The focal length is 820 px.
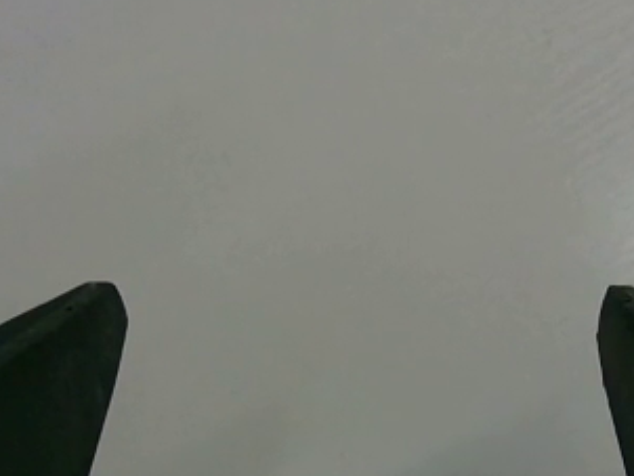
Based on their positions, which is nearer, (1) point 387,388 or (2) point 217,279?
(1) point 387,388

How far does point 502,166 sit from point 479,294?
46 millimetres

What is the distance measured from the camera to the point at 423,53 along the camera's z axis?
0.306 m

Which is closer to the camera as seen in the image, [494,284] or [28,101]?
[494,284]

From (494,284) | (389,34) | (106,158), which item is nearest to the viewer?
(494,284)

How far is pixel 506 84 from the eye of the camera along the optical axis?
29.3cm

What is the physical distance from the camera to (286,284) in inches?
12.11

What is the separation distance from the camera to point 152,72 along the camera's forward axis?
1.132ft

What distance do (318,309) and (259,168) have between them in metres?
0.060

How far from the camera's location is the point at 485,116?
293 millimetres

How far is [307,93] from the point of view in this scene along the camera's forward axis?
319mm

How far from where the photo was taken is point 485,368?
0.915 ft

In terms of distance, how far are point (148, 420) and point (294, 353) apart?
0.062 metres

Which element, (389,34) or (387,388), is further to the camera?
(389,34)

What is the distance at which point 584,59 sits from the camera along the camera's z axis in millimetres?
285

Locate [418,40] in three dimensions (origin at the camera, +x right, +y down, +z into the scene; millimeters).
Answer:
(39, -76, 308)

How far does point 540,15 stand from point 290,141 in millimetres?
105

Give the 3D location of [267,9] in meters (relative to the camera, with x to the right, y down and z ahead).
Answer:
(-0.020, -0.094, 0.333)

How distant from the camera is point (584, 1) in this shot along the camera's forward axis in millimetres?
289

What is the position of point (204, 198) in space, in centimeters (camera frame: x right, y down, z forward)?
(-4.4, -1.7, 32.6)

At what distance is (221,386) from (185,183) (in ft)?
0.266

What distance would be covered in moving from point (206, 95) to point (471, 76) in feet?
0.353

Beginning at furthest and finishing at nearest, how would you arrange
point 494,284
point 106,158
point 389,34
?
point 106,158 > point 389,34 > point 494,284
